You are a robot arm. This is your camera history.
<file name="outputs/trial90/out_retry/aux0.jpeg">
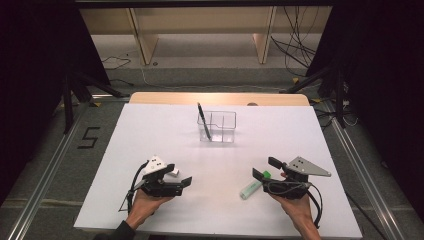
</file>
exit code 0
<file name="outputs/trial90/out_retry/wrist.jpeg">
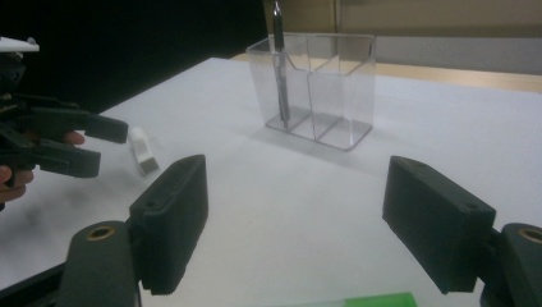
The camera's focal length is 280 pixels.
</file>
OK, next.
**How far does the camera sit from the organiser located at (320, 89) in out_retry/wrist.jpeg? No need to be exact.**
272 mm

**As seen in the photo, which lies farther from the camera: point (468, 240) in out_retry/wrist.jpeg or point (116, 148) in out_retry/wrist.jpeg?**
point (116, 148) in out_retry/wrist.jpeg

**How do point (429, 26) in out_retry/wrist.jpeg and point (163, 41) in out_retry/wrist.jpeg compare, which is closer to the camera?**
point (163, 41) in out_retry/wrist.jpeg

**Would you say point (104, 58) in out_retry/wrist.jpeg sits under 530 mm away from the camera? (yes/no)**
no

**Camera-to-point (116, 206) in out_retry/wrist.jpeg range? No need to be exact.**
296 mm

